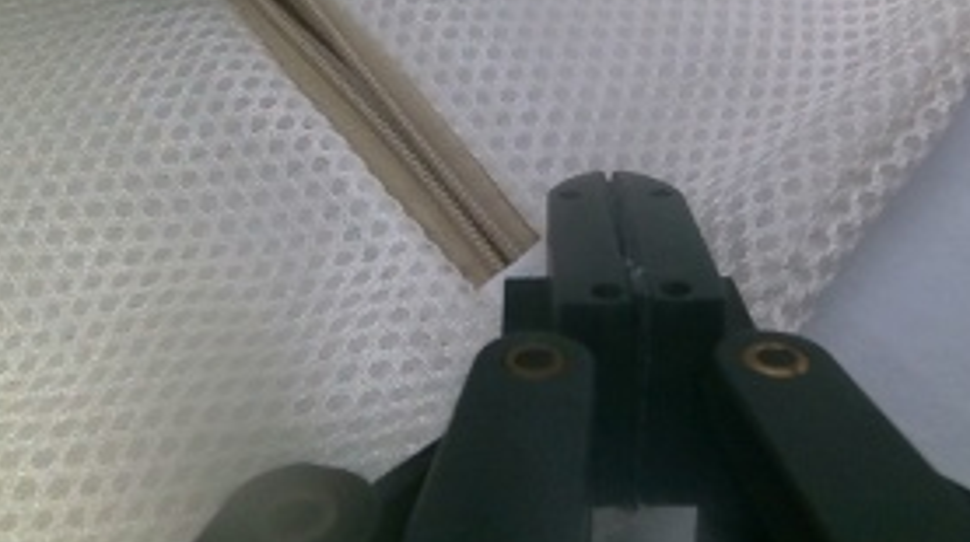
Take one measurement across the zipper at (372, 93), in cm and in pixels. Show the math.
Physical size ~ 1.4 cm
Endpoints: (335, 125), (399, 70)
Size in the image = sqrt((399 - 335)**2 + (125 - 70)**2) = 84 px
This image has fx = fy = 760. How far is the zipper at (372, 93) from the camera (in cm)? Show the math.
Depth = focal length * physical size / size in the image = 760 * 1.4 / 84 = 12.7 cm
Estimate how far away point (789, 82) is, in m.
0.120
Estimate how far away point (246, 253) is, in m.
0.101
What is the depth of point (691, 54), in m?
0.126
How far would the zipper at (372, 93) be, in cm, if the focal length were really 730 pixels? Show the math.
Depth = focal length * physical size / size in the image = 730 * 1.4 / 84 = 12.2 cm
